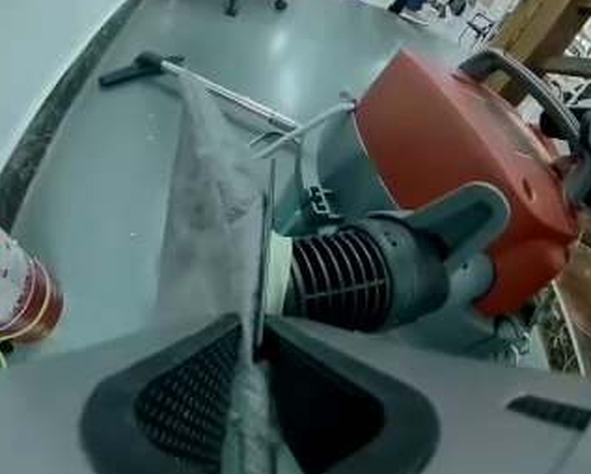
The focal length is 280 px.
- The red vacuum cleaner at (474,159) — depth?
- about 138 mm
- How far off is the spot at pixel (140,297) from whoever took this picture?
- about 427 mm
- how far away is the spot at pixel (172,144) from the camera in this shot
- about 575 mm
